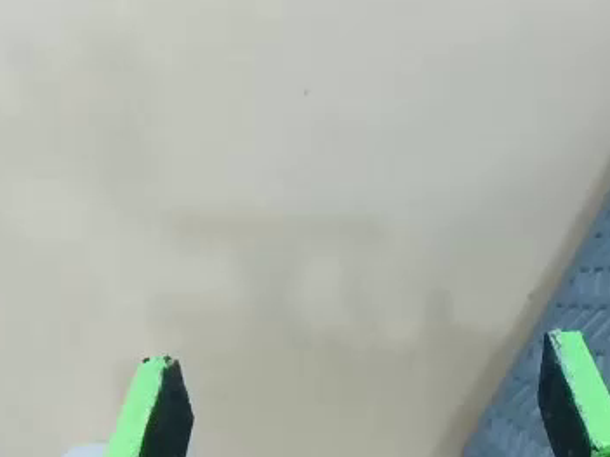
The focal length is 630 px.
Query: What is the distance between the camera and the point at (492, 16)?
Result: around 26.4 cm
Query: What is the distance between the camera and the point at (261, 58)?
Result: around 25.6 cm
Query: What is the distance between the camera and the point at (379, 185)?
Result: around 25.6 cm
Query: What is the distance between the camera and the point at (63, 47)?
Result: around 25.2 cm
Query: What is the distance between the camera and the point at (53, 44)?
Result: around 25.2 cm
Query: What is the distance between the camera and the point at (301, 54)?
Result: around 25.7 cm
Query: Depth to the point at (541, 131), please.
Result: around 26.1 cm
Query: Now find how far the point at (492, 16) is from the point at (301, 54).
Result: around 8.8 cm
